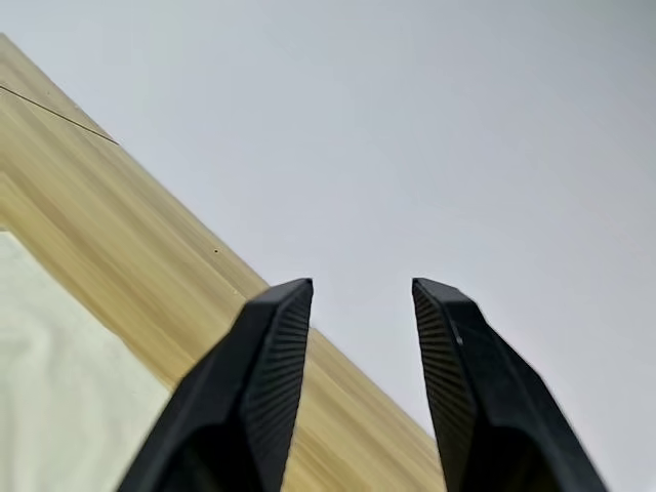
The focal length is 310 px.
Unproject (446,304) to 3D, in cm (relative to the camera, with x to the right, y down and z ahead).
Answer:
(2.6, 0.9, 7.0)

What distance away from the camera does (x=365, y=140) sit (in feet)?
1.956

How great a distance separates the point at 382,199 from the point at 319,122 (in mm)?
194

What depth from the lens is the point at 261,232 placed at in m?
0.617

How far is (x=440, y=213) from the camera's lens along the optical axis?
58.9 cm

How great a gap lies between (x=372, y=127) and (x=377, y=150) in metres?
0.044

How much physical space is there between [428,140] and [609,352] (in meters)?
0.507

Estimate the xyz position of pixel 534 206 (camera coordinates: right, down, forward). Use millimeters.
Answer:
(372, -104, 575)

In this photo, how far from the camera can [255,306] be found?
7.1cm

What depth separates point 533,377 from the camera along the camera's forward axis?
0.063 meters

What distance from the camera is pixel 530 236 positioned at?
22.79 inches

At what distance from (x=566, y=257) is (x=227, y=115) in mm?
700

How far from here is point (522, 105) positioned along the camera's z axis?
565mm

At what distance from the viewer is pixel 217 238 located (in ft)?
2.071

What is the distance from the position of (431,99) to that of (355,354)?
0.503 metres

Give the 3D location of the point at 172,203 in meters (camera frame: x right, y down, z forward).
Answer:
(-0.316, -0.118, 0.615)

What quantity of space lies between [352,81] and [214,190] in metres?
0.338

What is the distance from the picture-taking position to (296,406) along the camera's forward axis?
80mm
